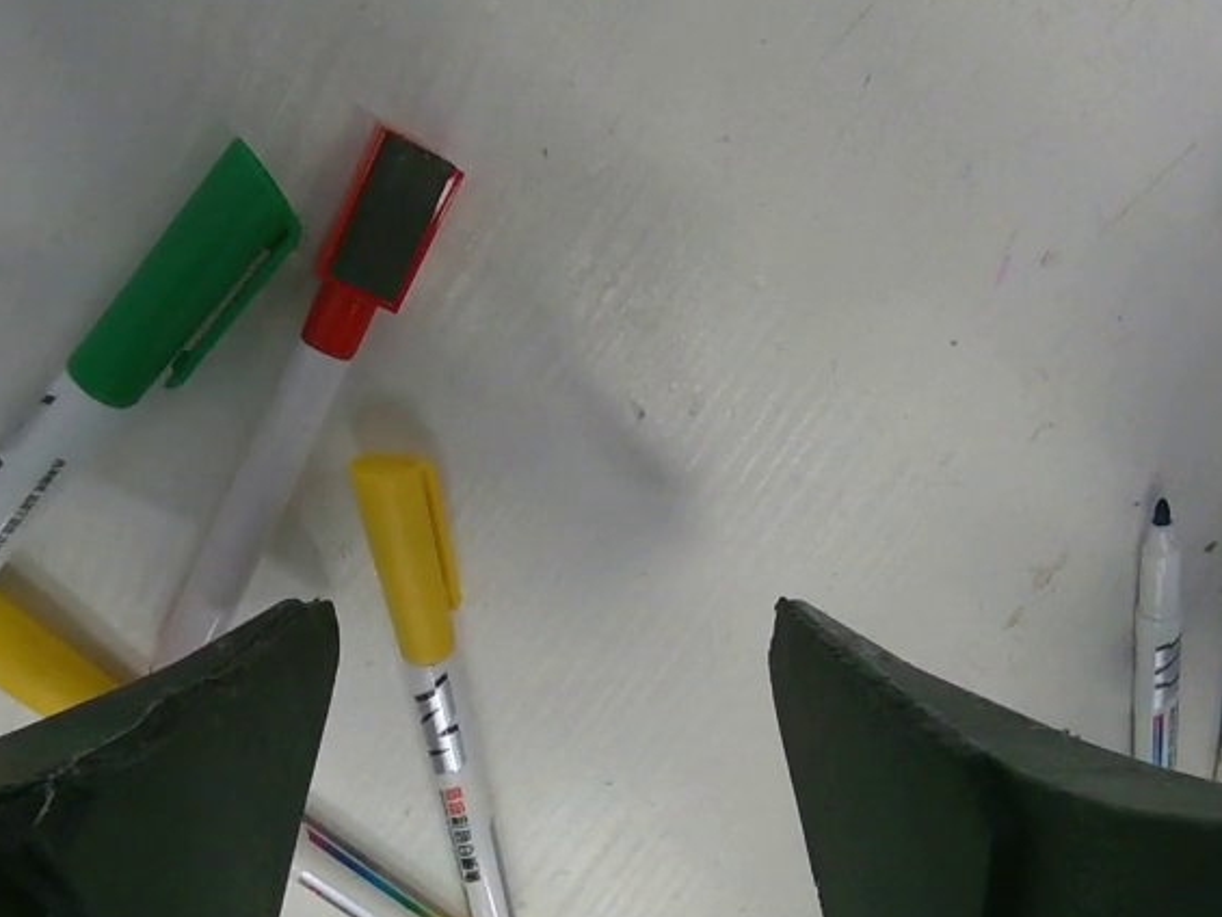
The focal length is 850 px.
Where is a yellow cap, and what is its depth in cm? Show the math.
Location: (396, 485)
Edge pixels: (377, 566), (450, 546)
Apparent size = sqrt((450 - 377)^2 + (566 - 546)^2) = 76 px
Real size: about 1.4 cm
Depth = focal length * real size / apparent size = 850 * 1.4 / 76 = 15.7 cm
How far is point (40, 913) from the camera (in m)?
0.066
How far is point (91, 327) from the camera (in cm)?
12.7
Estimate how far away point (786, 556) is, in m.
0.184
